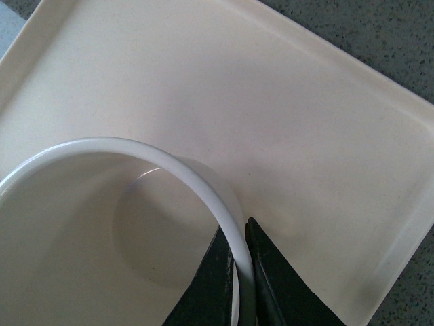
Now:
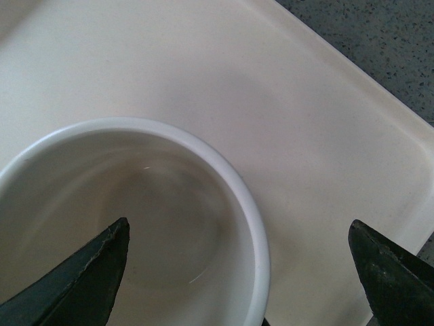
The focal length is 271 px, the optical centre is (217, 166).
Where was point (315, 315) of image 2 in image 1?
[331, 297]
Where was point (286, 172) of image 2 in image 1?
[290, 165]
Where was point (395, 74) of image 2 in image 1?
[393, 56]
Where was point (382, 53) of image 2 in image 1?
[377, 36]
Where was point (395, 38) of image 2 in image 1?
[390, 19]
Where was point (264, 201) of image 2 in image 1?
[272, 194]
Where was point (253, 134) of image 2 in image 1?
[255, 133]
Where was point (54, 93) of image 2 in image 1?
[75, 117]
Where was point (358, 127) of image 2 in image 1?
[358, 114]
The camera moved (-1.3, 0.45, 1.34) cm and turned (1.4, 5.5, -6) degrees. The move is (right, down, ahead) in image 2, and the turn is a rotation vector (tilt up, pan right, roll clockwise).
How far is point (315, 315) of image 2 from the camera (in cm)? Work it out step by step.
Match in image 1: (331, 297)
Lens distortion: small
With the camera's turn undone = (331, 297) rotated by (-1.4, -5.5, 6) degrees = (289, 311)
Disparity in x = 289 - 315 = -26 px
Pixels from centre = 289 - 217 = 72 px
Depth = (focal length · move right - pixels from centre · move ahead) / disparity = (271 · (-1.3) - 72 · 1.34) / (-26) = (-352.3 - 96.48) / (-26) = -448.78 / (-26) = 17.3 cm
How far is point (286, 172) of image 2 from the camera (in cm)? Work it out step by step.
Match in image 1: (290, 165)
Lens distortion: small
With the camera's turn undone = (290, 165) rotated by (-1.4, -5.5, 6) degrees = (262, 178)
Disparity in x = 262 - 286 = -24 px
Pixels from centre = 262 - 217 = 45 px
Depth = (focal length · move right - pixels from centre · move ahead) / disparity = (271 · (-1.3) - 45 · 1.34) / (-24) = (-352.3 - 60.3) / (-24) = -412.6 / (-24) = 17.2 cm
